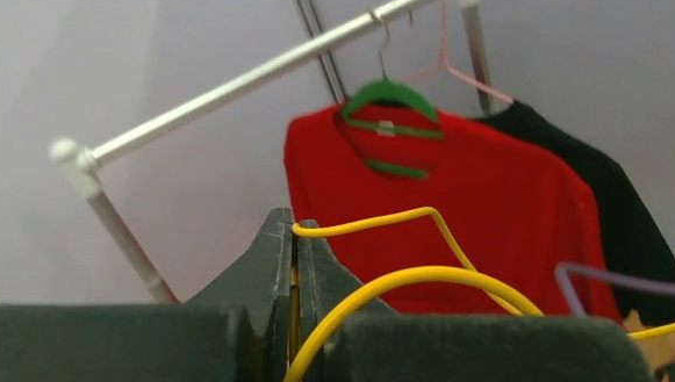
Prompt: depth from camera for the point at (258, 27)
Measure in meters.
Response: 0.873

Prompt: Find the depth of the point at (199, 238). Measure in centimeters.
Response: 81.0

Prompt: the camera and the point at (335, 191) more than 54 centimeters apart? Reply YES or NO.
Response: YES

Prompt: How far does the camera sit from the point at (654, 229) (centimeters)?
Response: 52.9

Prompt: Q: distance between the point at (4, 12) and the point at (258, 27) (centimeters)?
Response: 41.4

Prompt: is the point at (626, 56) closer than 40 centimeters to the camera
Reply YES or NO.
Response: NO

